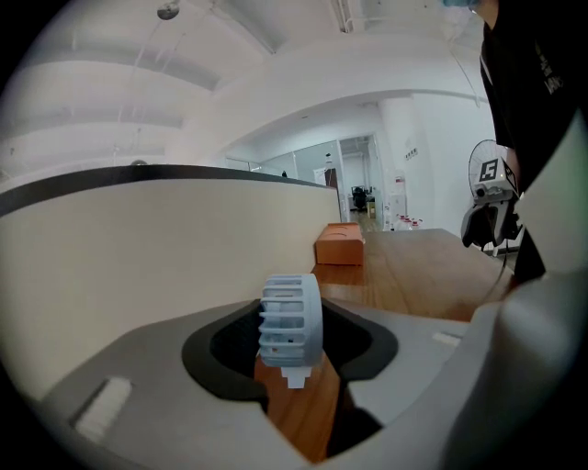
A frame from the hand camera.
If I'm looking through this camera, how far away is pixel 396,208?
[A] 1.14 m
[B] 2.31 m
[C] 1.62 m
[B]
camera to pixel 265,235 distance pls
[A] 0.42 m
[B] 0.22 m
[B]
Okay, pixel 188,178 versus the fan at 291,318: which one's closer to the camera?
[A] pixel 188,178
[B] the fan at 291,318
[B]
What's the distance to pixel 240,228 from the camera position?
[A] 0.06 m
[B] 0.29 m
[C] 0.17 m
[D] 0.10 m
[C]
